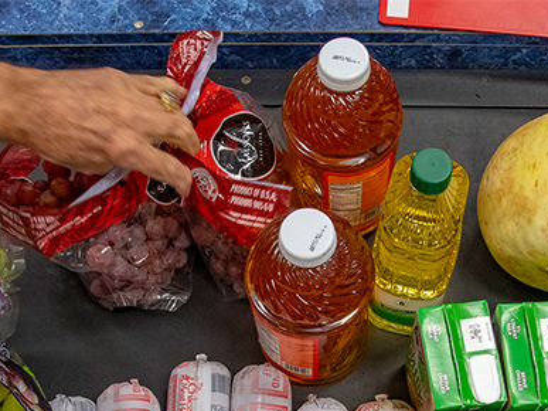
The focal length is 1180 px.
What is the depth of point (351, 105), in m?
1.108
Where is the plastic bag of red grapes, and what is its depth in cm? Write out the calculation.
Location: (228, 163)
Edges: (203, 30), (242, 296)
Size in the image = sqrt((242 - 203)^2 + (296 - 30)^2) = 269 px
True size ≈ 26.0 cm
Distance from the camera = focal length * true size / size in the image = 1180 * 26.0 / 269 = 114.1 cm
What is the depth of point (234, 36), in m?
1.343
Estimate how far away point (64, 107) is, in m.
1.007
